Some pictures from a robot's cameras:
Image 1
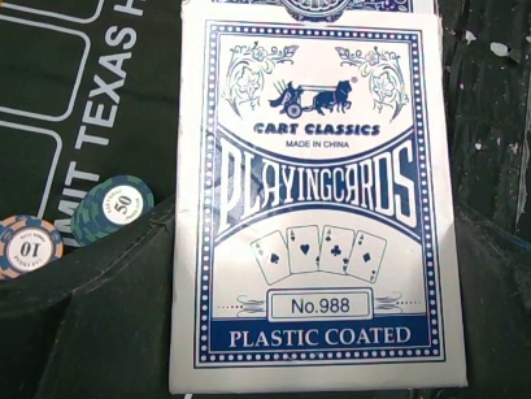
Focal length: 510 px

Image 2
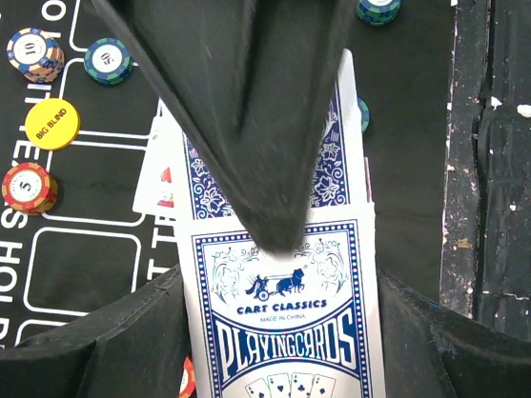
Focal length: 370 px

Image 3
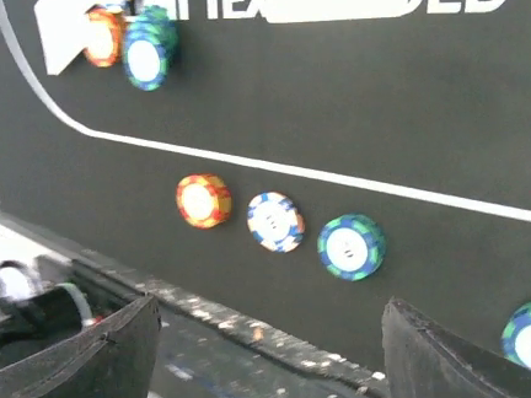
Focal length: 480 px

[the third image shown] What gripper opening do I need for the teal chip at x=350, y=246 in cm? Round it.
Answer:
~4 centimetres
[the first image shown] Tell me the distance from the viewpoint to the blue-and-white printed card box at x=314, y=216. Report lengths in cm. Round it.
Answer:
~11 centimetres
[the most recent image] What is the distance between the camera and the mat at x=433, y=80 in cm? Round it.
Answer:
~25 centimetres
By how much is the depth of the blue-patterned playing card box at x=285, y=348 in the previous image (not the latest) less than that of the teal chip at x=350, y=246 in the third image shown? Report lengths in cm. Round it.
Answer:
17 centimetres
